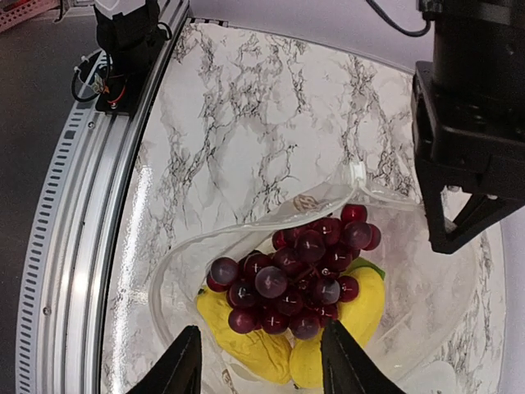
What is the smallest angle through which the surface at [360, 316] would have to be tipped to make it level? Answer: ~15 degrees
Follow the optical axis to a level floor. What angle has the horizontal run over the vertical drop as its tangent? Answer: ~22 degrees
